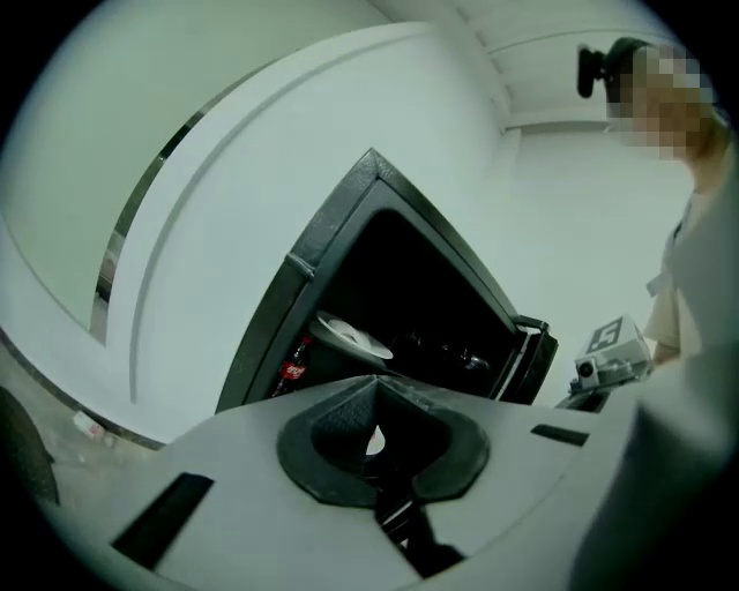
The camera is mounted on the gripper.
1. Which is further off, the spot at pixel (298, 303) or the spot at pixel (331, 139)?
spot at pixel (331, 139)
2. Compute the depth difference, the spot at pixel (306, 216) minus the spot at pixel (249, 202). (in mm) Just the number.
80
3. depth of the spot at pixel (271, 176)
(in mm) Just the number.
338
4. I need to know which of the spot at pixel (517, 368) and the spot at pixel (299, 140) is farther from the camera.
spot at pixel (299, 140)
5. Between the spot at pixel (298, 303) and the spot at pixel (306, 216), what's the distance (mm)? Just the number.
377
6. how far apart the spot at pixel (249, 202) and the spot at pixel (517, 368)
(in mm) Just the number.
642
7. Not the pixel distance, the real one: how far is the spot at pixel (271, 176) from the spot at pixel (331, 139) (mm)? Just the number.
198
